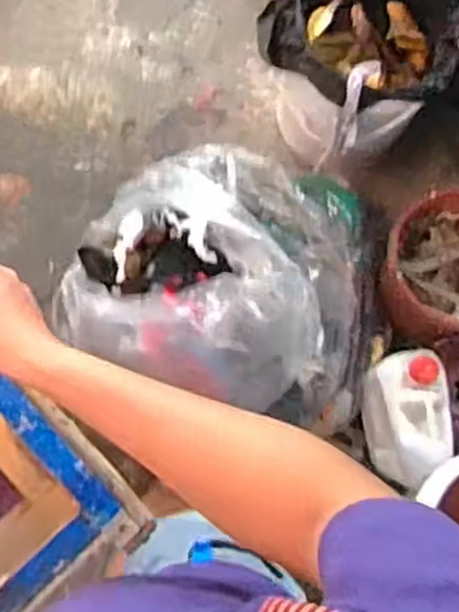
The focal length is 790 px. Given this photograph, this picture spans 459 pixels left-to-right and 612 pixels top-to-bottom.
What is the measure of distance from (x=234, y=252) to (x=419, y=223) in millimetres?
328

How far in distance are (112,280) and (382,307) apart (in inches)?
19.38

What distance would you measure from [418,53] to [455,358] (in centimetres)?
55.1

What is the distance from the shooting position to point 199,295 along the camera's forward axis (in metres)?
1.272

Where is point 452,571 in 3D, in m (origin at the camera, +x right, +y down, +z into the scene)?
(0.089, 0.106, 0.332)

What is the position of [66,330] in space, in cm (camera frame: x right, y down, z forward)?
(-29.7, 4.4, 144.5)

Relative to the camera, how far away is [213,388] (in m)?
1.261

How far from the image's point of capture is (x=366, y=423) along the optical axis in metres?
1.410

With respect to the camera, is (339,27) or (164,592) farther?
(339,27)

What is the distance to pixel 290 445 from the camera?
0.498 meters

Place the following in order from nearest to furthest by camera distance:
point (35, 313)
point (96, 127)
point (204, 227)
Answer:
point (35, 313) → point (204, 227) → point (96, 127)

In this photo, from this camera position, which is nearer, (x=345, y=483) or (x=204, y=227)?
(x=345, y=483)

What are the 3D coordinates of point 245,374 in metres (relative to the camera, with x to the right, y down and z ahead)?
(0.024, 0.105, 1.252)

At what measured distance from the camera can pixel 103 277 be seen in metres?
1.455

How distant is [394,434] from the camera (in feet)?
4.283

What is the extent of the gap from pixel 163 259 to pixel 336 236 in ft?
1.020

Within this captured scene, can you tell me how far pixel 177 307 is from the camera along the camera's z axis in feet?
4.198

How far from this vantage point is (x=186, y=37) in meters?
1.668

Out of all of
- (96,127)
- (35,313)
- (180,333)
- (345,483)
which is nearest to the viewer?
(345,483)

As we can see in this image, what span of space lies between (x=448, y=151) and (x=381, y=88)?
32.9 cm

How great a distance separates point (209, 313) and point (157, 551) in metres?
0.547

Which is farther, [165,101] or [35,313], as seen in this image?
[165,101]

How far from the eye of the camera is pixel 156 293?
1395 millimetres
